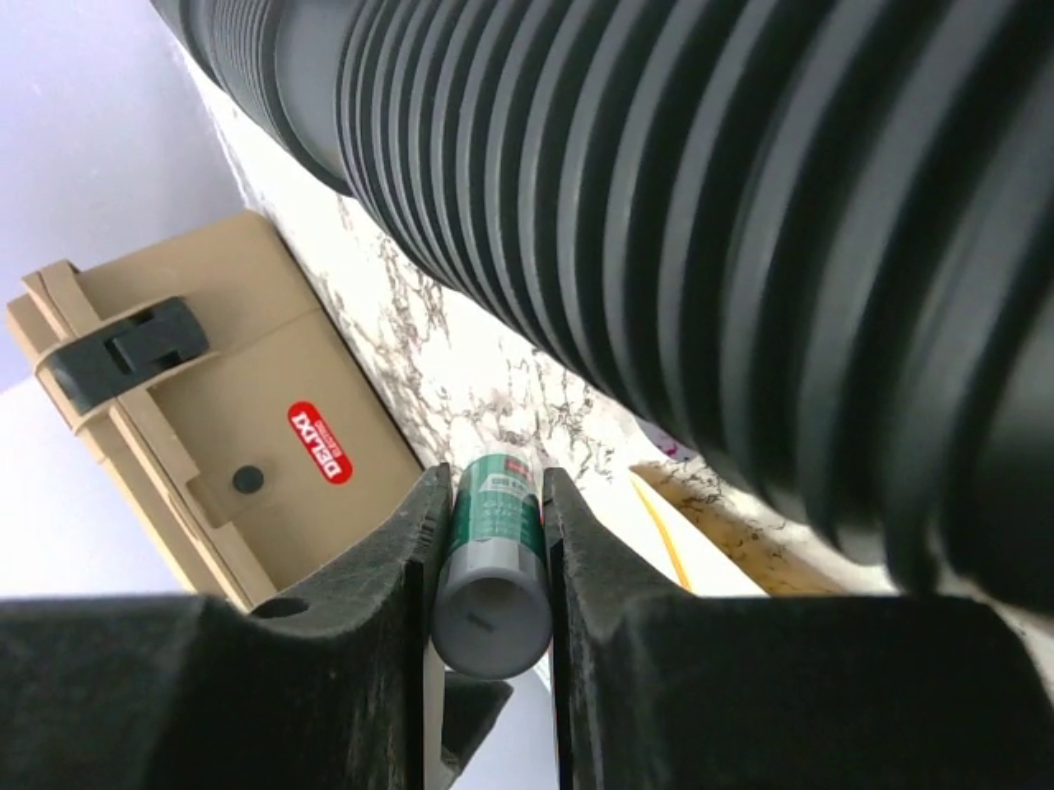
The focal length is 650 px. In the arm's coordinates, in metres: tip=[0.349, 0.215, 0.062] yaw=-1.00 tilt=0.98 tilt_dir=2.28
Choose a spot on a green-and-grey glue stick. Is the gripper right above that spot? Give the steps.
Green-and-grey glue stick: at (491, 618)
Where the gripper would land: (516, 477)
Gap right in the picture ≈ 0.031 m, after correcting for the viewing angle (in raw pixels, the point is left of the landing spot)
Gap up in the picture ≈ 0.025 m, after correcting for the viewing angle (in raw pixels, the point is below the landing spot)
Picture right, in the arm's axes = (cos(yaw), sin(yaw)) = (cos(-1.00), sin(-1.00)) = (0.540, -0.841)
Picture up, in the arm's axes = (-sin(yaw), cos(yaw)) = (0.841, 0.540)
Move = gap right * picture right + gap up * picture up = 0.031 * (0.540, -0.841) + 0.025 * (0.841, 0.540) = (0.038, -0.013) m
New position = tip + move = (0.349, 0.215) + (0.038, -0.013) = (0.387, 0.202) m
Length of the move = sqrt(0.038^2 + (-0.013)^2) = 0.040 m
Lined up (within 0.02 m)? 0.040 >= 0.02, so no
